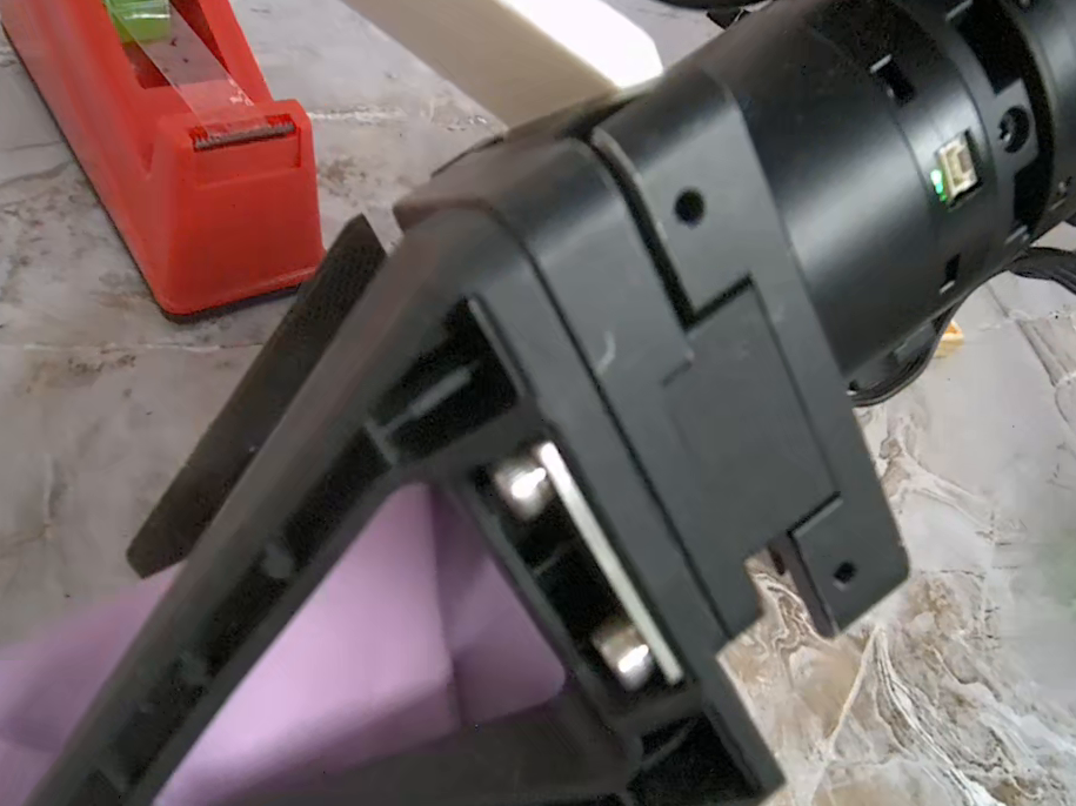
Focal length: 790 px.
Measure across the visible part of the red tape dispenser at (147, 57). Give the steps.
True span ≈ 7.5 cm
Opposite edges: (51, 111), (232, 11)
Span in pixels = sqrt((232 - 51)^2 + (111 - 11)^2) = 207 px
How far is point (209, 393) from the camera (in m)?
0.27
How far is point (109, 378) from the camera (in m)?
0.26
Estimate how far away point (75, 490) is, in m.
0.24
